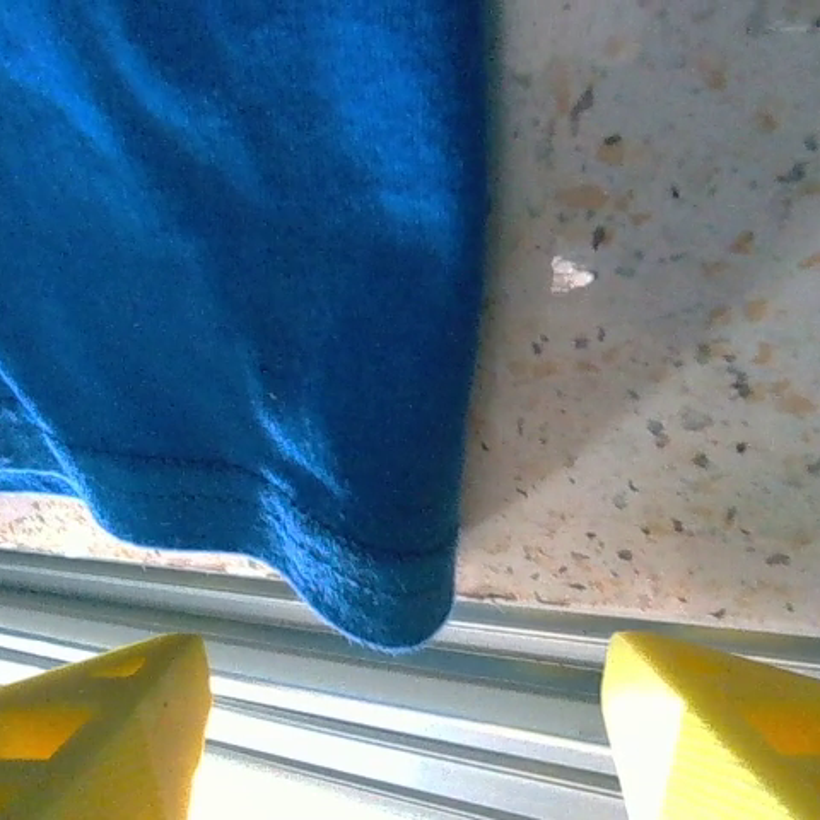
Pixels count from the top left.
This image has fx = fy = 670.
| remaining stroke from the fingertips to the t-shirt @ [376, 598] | 0.011 m |
